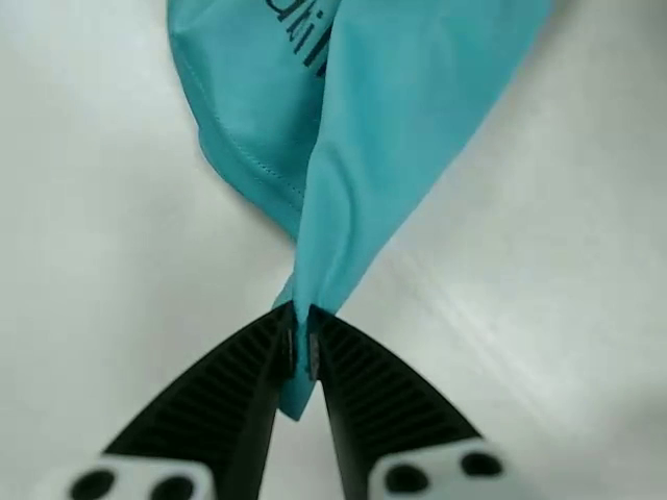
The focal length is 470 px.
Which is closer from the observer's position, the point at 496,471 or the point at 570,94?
the point at 496,471

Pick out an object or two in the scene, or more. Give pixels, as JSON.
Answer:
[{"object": "teal shirt", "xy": [365, 125]}]

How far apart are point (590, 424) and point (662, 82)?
0.146 m

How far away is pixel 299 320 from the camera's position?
136mm

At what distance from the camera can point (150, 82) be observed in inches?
9.38

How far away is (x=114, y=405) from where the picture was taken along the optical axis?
1.049 feet

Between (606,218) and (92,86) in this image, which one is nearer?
(606,218)

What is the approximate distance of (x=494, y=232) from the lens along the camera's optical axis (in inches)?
8.06

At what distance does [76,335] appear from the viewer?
12.28 inches

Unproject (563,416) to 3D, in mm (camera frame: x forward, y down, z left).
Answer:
(218, 76, -106)

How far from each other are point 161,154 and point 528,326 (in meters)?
0.201

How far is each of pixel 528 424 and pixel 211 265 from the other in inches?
7.11

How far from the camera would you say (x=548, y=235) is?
19.8 cm

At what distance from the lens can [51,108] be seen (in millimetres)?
264

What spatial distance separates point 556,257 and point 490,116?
0.215 feet

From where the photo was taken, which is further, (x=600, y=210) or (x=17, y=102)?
(x=17, y=102)

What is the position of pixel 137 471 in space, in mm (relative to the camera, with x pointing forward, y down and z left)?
(73, 34, 30)

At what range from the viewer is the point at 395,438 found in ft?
0.280
